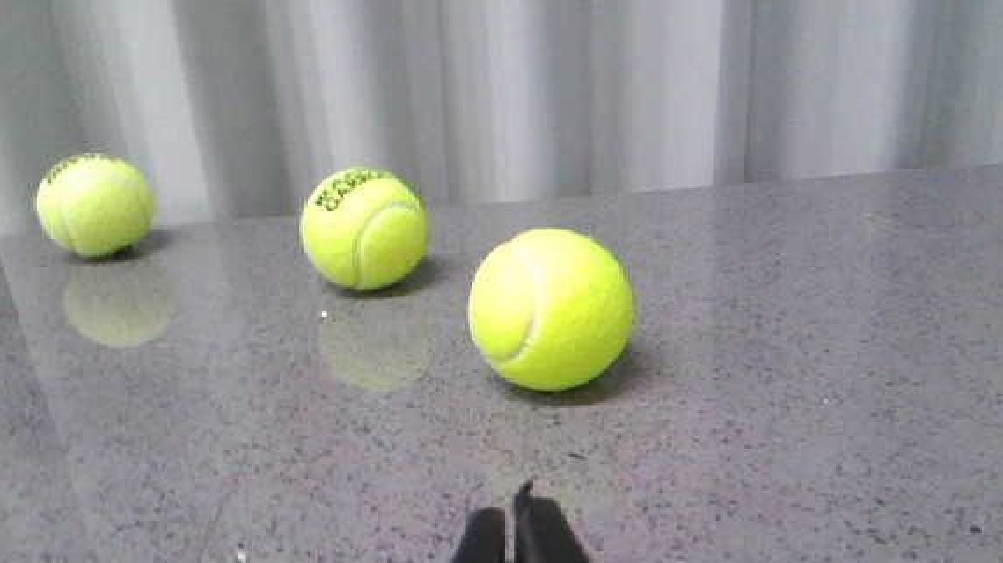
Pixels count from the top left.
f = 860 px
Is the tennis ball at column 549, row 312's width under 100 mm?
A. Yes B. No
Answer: A
